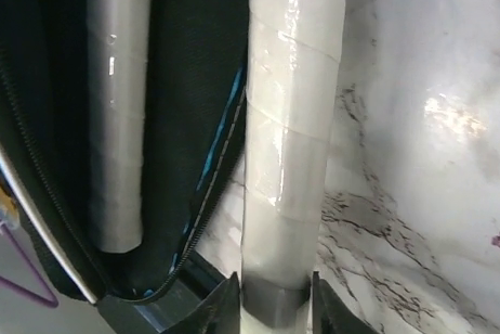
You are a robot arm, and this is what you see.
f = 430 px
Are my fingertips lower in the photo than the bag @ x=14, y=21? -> yes
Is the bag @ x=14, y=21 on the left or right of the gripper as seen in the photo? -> left
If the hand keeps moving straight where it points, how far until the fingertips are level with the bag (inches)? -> 1.9 inches
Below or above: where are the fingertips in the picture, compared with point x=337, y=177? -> below
